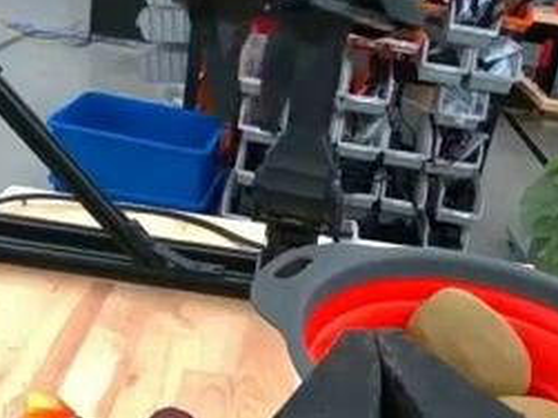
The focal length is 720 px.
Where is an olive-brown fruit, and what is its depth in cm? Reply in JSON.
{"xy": [461, 330], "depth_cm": 37.6}
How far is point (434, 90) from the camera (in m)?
2.401
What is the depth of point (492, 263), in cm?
41.8
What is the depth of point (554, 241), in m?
0.637
